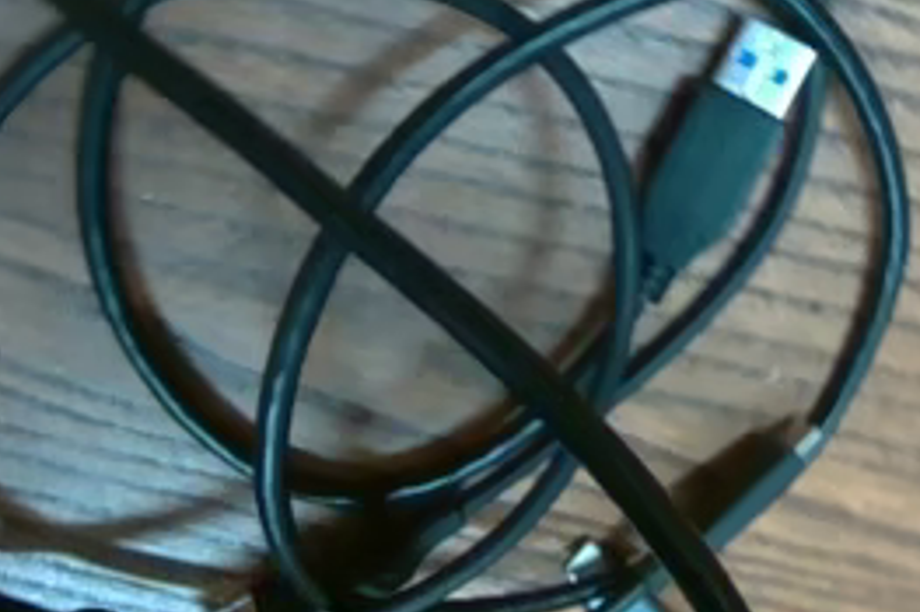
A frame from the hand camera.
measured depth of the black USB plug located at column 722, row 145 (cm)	18
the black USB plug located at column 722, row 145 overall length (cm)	5
